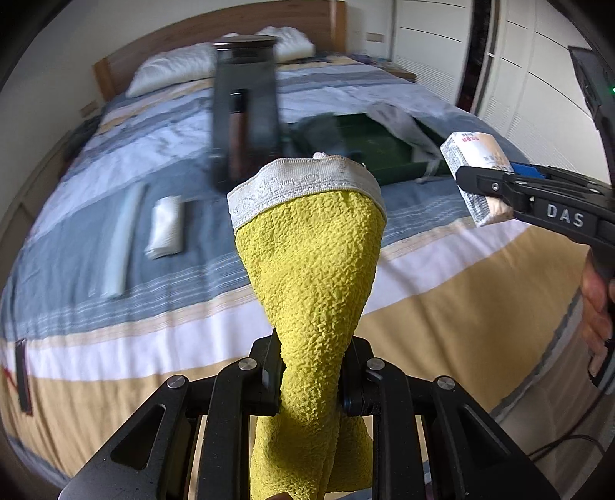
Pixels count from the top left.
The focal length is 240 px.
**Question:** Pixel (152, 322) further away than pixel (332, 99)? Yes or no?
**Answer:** No.

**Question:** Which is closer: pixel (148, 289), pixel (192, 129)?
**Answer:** Pixel (148, 289).

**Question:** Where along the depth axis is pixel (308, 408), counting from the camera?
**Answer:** 6.8 centimetres.

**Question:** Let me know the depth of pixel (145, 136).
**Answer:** 55.9 centimetres.

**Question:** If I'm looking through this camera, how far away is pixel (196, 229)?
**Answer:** 30.8 centimetres.

